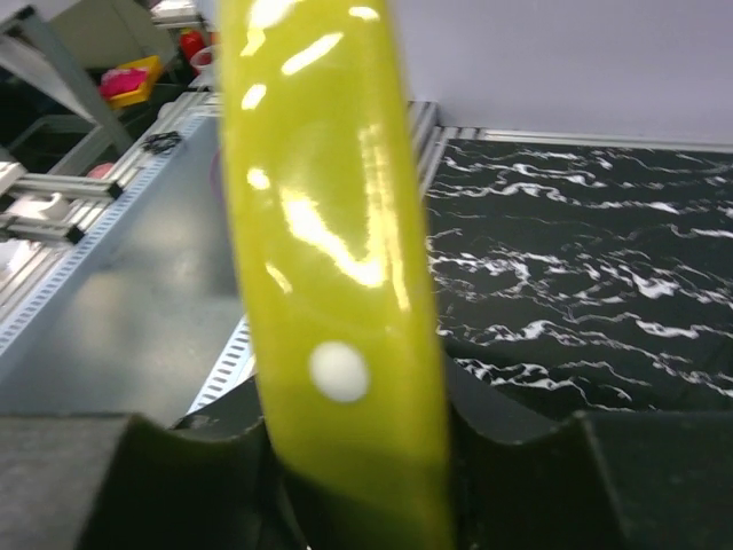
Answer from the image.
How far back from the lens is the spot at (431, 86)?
Somewhere near 75.7 centimeters.
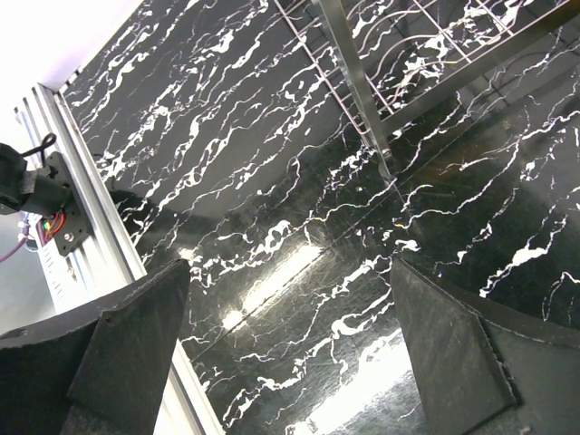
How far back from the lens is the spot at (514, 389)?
Somewhere near 6.7 centimeters.
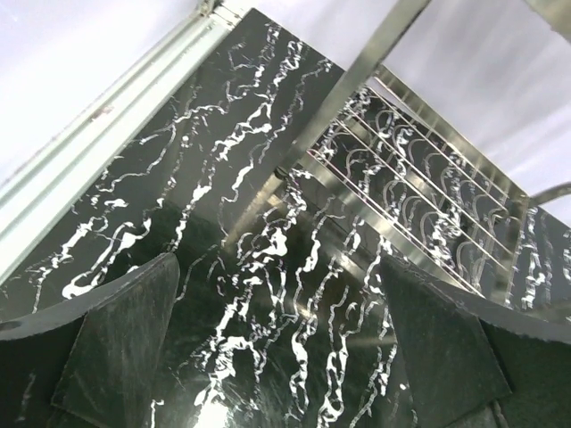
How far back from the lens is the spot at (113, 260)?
Somewhere near 38.7 centimeters.
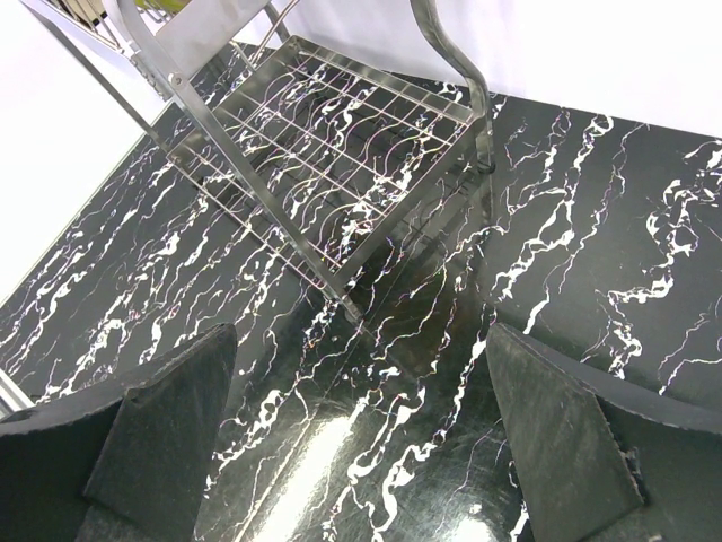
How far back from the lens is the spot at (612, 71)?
Somewhere near 50.5 centimeters.
